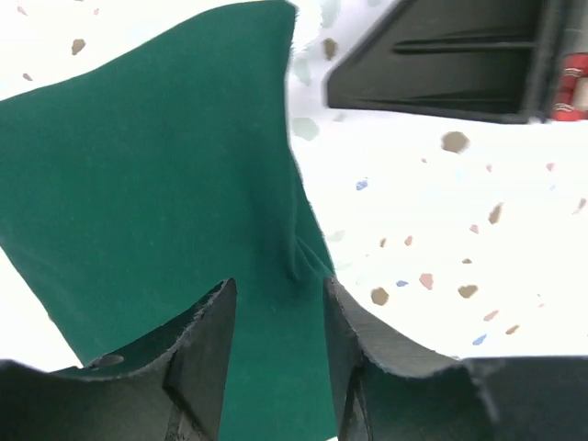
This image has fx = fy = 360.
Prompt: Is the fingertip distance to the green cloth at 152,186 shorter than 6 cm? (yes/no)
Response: no

